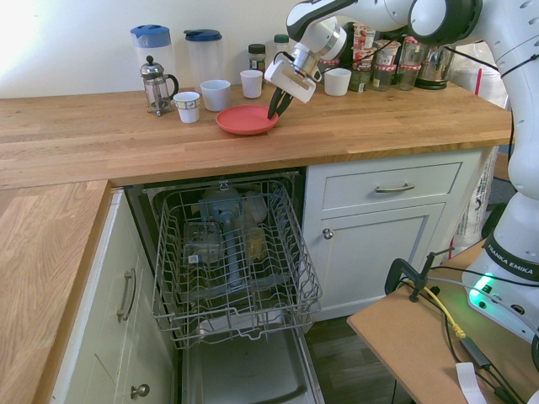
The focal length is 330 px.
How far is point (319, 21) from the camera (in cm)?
82.5
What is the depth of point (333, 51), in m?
0.92
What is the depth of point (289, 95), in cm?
106.5
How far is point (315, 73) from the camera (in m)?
1.04
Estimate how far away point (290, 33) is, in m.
0.89
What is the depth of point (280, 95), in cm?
103.9
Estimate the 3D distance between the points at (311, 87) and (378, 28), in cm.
34.6
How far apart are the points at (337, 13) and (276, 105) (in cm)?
33.5
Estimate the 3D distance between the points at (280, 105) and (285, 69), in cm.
12.4
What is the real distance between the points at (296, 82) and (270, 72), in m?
0.11
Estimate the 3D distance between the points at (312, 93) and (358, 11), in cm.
36.6
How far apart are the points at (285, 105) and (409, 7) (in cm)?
46.8
